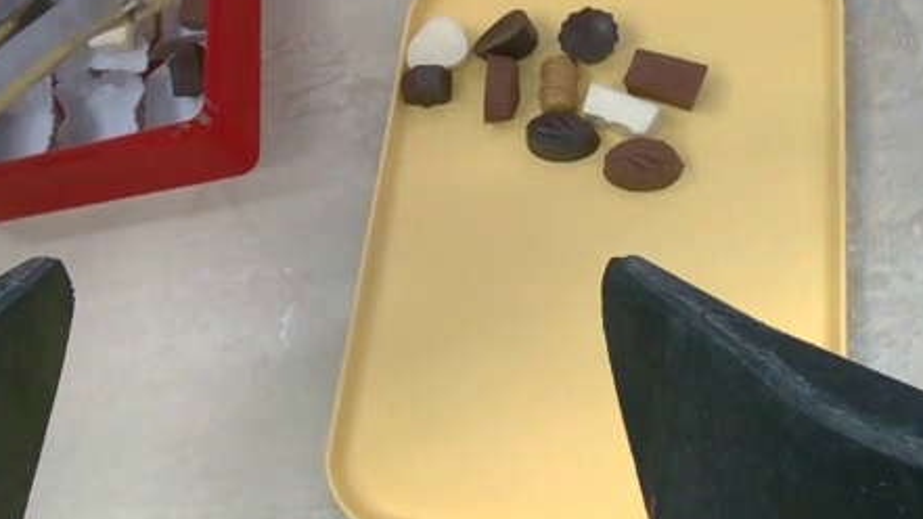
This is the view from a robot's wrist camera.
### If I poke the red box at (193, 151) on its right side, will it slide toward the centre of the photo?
No.

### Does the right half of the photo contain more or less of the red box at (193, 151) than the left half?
Less.

